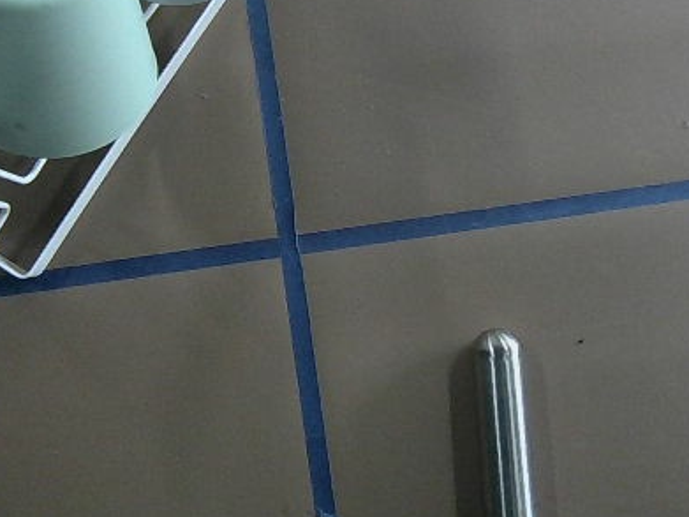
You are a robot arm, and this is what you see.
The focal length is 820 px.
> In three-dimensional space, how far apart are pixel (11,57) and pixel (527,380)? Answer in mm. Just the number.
272
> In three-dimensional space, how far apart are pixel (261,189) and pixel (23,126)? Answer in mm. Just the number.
132
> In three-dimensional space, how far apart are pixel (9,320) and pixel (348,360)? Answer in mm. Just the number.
163
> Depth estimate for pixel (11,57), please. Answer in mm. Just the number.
261
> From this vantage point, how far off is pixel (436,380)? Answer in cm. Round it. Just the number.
40
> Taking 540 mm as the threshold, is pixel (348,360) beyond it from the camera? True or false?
False.
